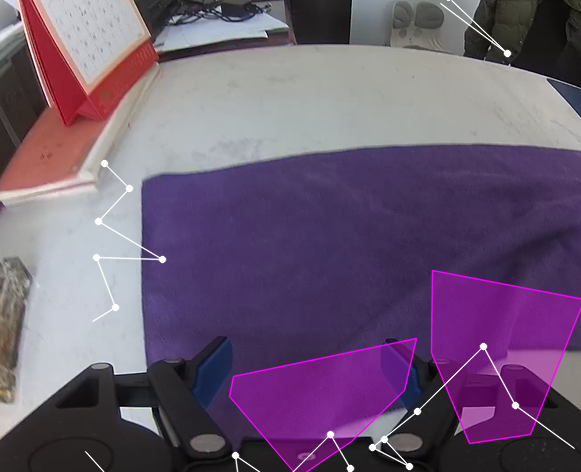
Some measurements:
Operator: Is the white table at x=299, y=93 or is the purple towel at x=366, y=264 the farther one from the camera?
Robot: The white table
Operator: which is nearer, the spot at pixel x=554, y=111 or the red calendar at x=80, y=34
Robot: The red calendar at x=80, y=34
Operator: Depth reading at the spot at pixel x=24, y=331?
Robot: 22.8 cm
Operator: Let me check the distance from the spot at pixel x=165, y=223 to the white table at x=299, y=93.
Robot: 23.2 cm
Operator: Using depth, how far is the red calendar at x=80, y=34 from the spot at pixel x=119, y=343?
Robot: 33.8 cm
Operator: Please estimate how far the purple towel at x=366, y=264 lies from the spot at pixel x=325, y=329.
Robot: 6.0 cm
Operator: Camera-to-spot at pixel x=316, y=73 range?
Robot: 42.2 cm
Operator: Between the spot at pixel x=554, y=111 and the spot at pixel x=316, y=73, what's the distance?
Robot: 38.8 cm
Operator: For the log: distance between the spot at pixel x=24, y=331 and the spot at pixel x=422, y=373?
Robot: 32.1 cm
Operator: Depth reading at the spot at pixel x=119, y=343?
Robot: 22.2 cm
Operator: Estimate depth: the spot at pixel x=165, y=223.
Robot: 27.9 cm
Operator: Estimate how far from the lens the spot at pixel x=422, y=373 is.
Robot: 9.4 cm
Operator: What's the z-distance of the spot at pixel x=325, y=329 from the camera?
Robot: 22.0 cm
